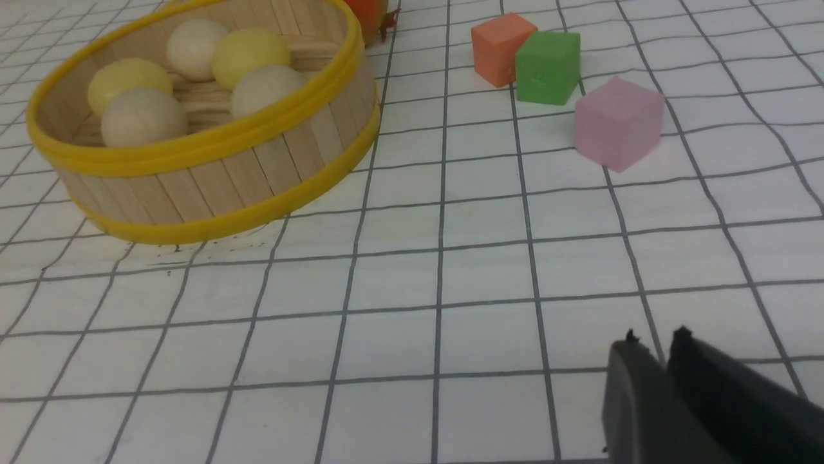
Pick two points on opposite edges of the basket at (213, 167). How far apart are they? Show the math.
Real size ≈ 20.1 cm
Edges: (44, 159), (373, 76)
Apparent size = √((373 - 44)² + (159 - 76)²) = 339 px
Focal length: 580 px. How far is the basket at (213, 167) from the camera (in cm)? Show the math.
Distance from the camera = focal length × real size / apparent size = 580 × 20.1 / 339 = 34.4 cm
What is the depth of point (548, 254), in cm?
29.7
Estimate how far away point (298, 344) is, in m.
0.282
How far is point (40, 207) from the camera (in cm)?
42.0
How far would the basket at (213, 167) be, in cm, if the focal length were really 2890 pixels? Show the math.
Distance from the camera = focal length × real size / apparent size = 2890 × 20.1 / 339 = 171.4 cm
